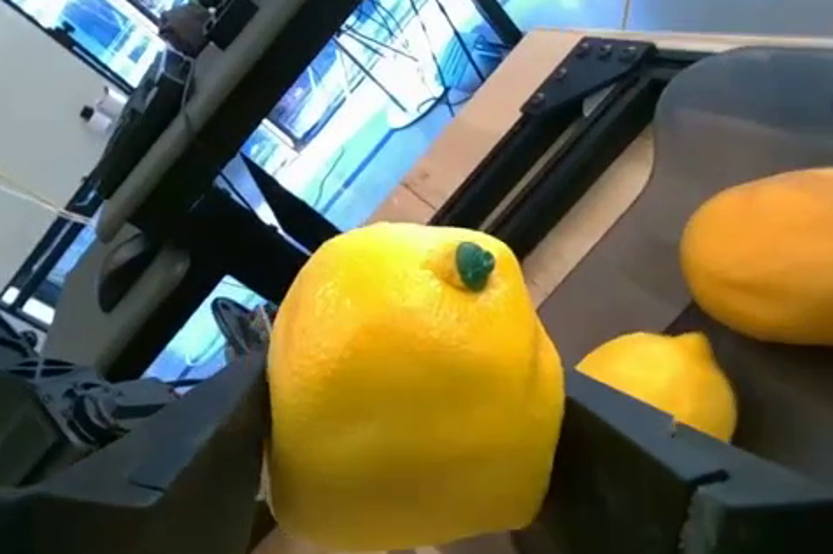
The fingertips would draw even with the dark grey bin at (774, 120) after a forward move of 4.3 inches.
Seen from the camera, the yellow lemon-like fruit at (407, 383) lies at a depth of 3.1 inches.
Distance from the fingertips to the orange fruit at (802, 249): 5.3 inches.
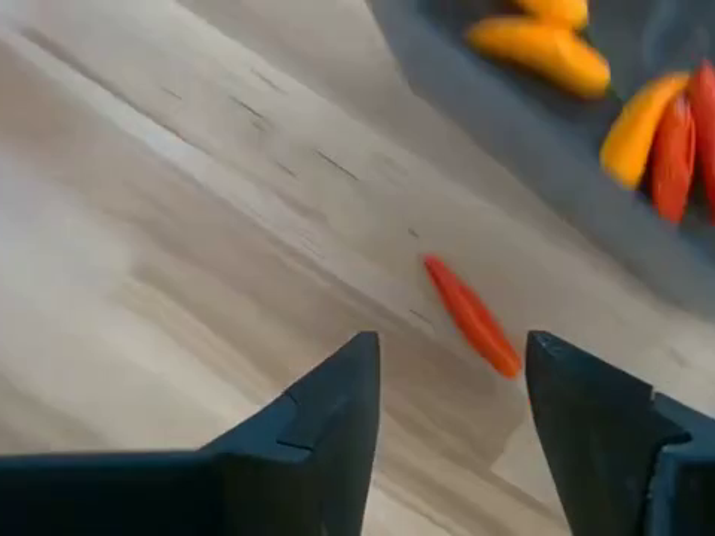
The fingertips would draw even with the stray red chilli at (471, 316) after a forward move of 3.0 inches.
